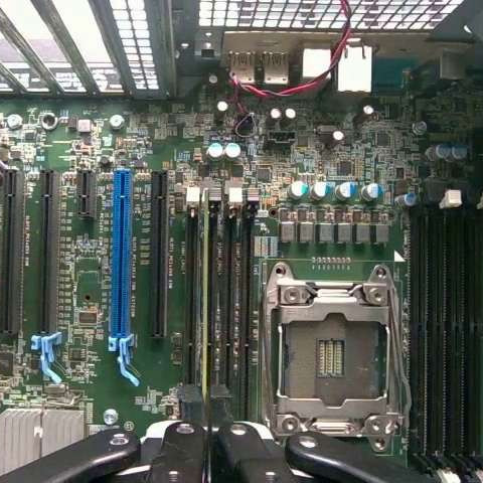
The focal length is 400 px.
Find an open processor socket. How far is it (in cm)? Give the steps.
Location: (331, 352)
Edges: (263, 355), (400, 358)
Size in pixels = √((400 − 263)² + (358 − 355)²) = 137 px
Actual size ≈ 7.7 cm
Depth = focal length × actual size ÷ size in pixels = 400 × 7.7 ÷ 137 = 22.5 cm
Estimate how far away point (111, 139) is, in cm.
22.7
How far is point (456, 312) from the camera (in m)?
0.220
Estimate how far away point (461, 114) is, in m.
0.226
